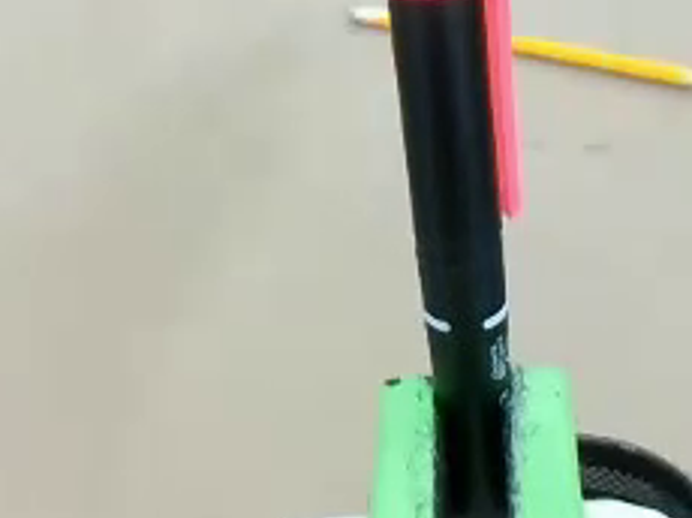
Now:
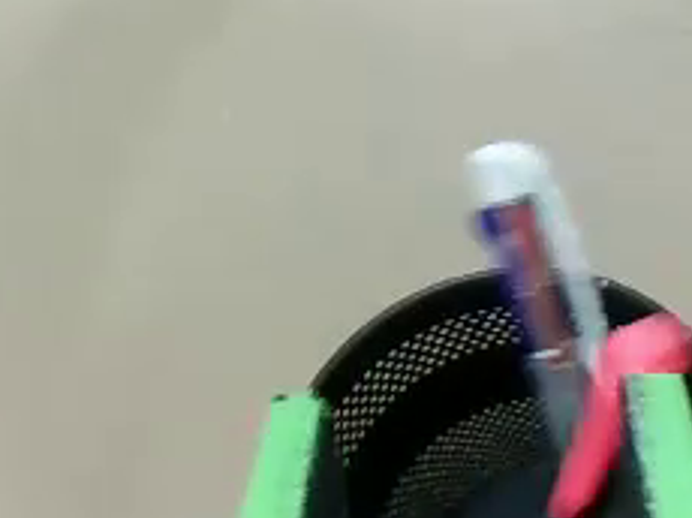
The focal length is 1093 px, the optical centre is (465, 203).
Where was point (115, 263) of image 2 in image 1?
[158, 407]
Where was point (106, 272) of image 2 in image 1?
[150, 415]
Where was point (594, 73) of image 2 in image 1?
[565, 261]
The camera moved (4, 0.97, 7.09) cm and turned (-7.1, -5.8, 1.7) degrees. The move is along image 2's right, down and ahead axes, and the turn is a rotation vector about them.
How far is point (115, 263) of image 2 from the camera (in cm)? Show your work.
Match in image 1: (158, 407)
Lens distortion: too large to triangulate
Depth by eye ~ 34.1 cm
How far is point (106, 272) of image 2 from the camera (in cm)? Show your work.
Match in image 1: (150, 415)
Lens distortion: too large to triangulate
Depth by eye ~ 34.0 cm
